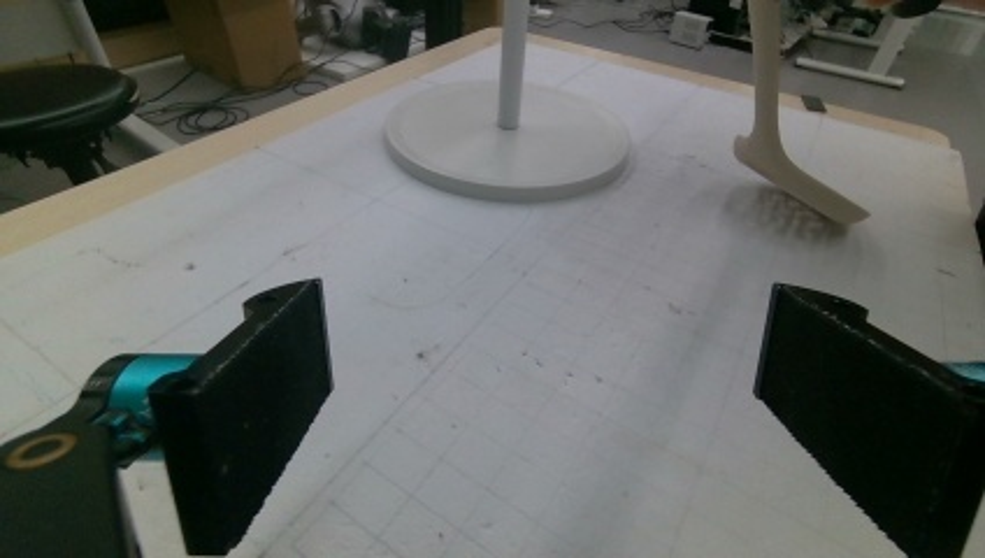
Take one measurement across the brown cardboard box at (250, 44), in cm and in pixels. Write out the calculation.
Physical size ≈ 47.9 cm
Opposite edges: (182, 44), (296, 44)
Size in pixels = 296 - 182 = 114 px
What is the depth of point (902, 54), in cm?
298.6
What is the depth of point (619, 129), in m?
0.446
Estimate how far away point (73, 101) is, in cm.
90.8
